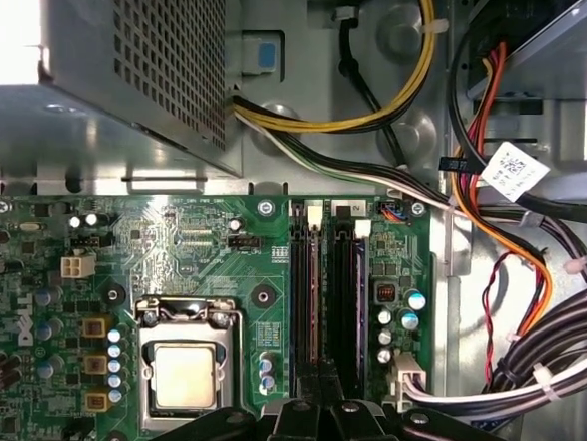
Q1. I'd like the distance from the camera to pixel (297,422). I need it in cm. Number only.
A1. 9.8

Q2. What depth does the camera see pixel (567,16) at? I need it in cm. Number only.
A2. 11.8

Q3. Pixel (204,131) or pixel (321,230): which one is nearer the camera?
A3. pixel (204,131)

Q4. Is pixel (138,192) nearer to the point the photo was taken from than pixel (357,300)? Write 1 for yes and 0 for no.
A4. 0

